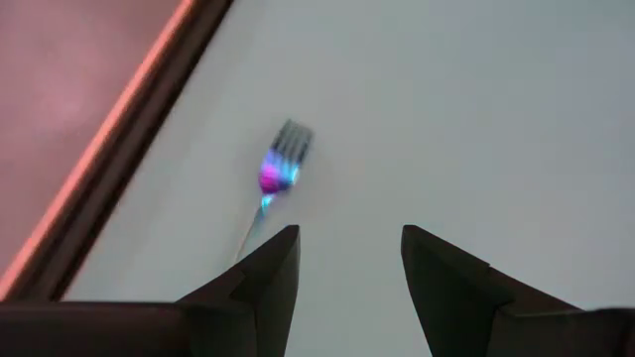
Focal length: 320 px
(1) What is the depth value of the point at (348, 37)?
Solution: About 28.0 cm.
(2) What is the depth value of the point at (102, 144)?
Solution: About 21.8 cm.
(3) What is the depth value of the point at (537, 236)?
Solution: About 26.5 cm.
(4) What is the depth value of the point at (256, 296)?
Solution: About 6.0 cm.
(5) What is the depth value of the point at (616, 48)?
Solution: About 32.2 cm.
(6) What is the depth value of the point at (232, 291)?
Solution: About 6.2 cm.
